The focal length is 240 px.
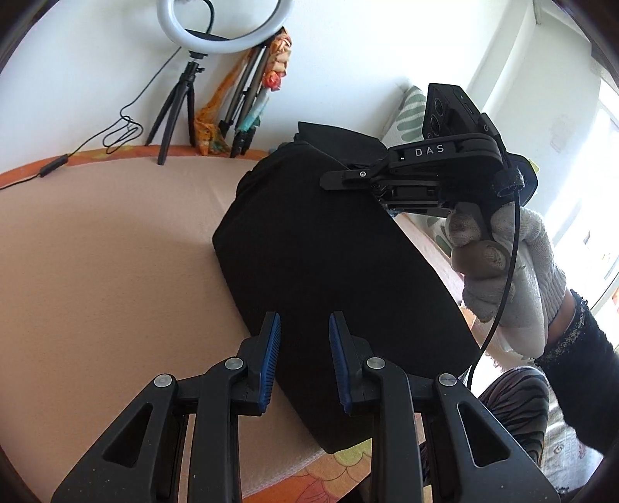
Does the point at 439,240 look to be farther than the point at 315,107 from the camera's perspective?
Yes

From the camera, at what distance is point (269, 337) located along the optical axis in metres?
0.091

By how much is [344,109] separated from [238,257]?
63.1 centimetres

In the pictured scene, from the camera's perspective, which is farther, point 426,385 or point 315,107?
point 315,107

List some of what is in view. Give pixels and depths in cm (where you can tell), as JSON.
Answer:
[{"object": "beige bed cover", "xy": [97, 271]}, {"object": "black pants", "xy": [333, 263], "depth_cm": 16.5}]

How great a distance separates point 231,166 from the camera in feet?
1.456

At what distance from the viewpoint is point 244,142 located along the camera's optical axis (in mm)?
494

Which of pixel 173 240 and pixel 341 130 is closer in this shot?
pixel 173 240

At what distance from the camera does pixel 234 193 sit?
37.4 centimetres

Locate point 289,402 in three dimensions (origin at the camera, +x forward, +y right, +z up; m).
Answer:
(0.176, -0.014, -0.125)

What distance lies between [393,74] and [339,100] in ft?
0.807

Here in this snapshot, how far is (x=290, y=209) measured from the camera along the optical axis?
18.7 centimetres

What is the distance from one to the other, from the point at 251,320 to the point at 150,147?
1.446 feet

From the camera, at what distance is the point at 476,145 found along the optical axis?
0.335 feet

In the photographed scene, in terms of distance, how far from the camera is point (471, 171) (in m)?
0.115

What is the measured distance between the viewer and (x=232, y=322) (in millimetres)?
213

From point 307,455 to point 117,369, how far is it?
0.550 feet

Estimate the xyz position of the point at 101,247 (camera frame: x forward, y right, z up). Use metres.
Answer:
(0.195, -0.229, 0.009)
